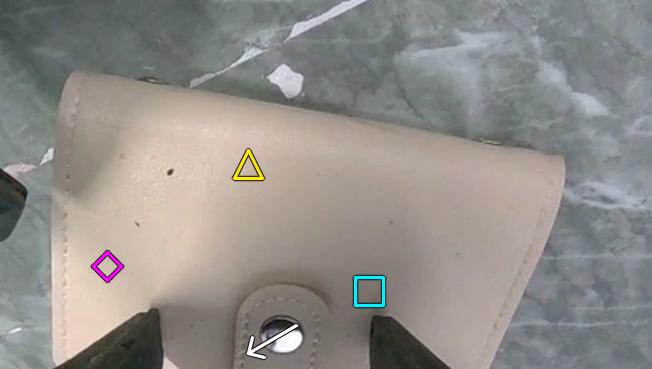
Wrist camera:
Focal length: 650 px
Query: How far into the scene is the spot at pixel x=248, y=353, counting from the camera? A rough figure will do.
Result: roughly 147 millimeters
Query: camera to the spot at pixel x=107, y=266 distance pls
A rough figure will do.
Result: roughly 144 millimeters
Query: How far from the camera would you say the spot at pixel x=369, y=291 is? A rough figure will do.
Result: roughly 146 millimeters
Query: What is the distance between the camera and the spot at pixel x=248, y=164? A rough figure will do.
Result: roughly 136 millimeters
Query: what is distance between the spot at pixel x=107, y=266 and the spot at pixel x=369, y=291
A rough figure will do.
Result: roughly 60 millimeters
